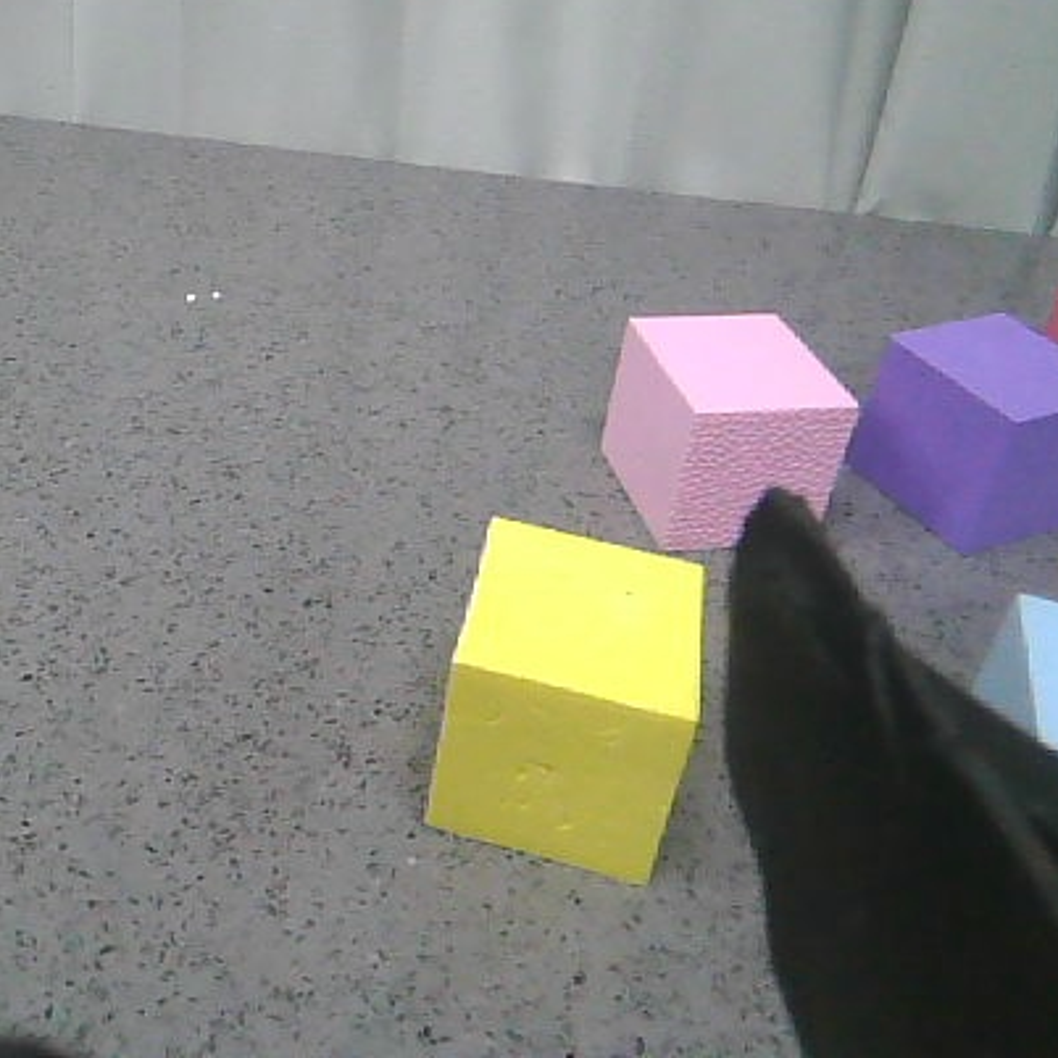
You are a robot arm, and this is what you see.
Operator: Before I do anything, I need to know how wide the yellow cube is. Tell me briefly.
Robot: The yellow cube is approximately 5.9 cm in width.
